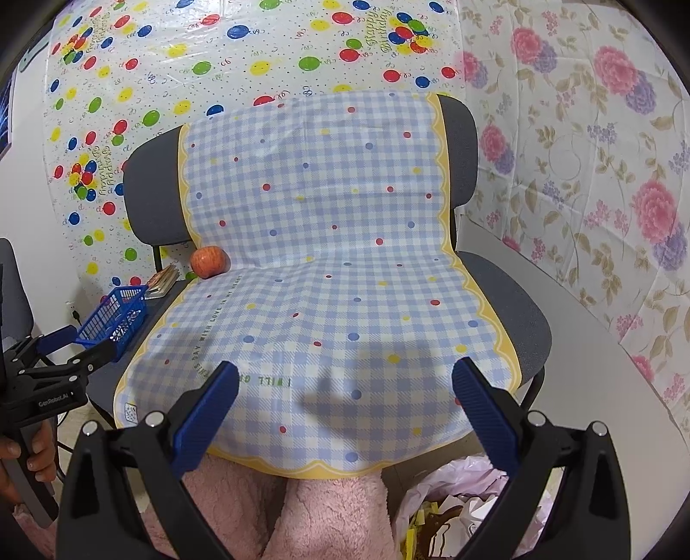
Measured from the camera, point (271,253) is 55.5 centimeters away.
The distance between the lens and point (143,261) is 64.4 centimeters.
In this image, the depth of point (432,212) is roughly 52.2 centimeters.
